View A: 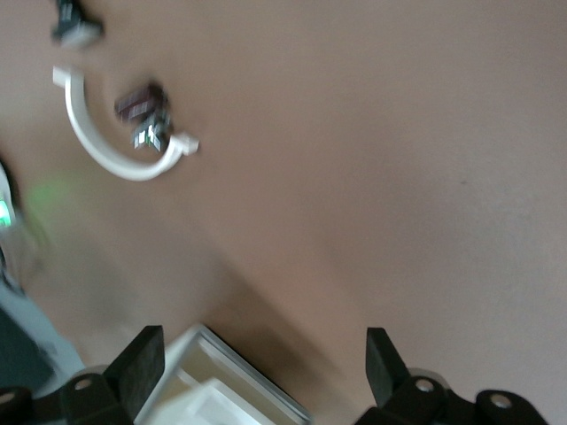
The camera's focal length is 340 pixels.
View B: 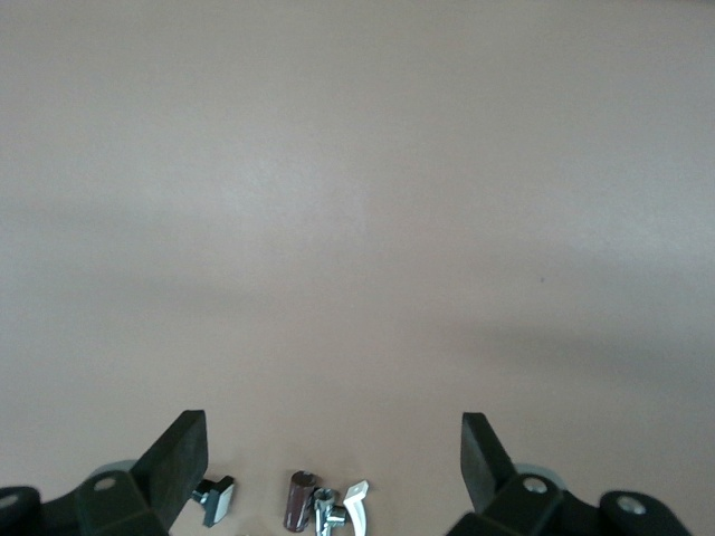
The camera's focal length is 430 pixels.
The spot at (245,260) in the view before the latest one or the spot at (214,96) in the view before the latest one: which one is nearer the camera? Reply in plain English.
Looks like the spot at (214,96) in the view before the latest one.
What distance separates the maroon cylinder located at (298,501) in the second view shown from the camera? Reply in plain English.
That's 49.9 cm.
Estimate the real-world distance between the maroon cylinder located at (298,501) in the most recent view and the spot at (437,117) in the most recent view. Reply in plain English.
My estimate is 45.8 cm.
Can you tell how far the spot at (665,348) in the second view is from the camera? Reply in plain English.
Somewhere near 44.7 cm.
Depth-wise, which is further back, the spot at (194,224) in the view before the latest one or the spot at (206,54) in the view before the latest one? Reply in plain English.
My answer is the spot at (194,224) in the view before the latest one.
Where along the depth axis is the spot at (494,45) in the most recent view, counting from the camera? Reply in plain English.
That's 43.9 cm.
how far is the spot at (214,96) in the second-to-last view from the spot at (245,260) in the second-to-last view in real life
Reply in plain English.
Roughly 22.8 cm.
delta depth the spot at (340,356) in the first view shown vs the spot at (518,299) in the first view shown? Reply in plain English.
13.5 cm, approximately.
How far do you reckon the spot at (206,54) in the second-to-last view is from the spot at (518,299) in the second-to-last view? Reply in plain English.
About 45.0 cm apart.
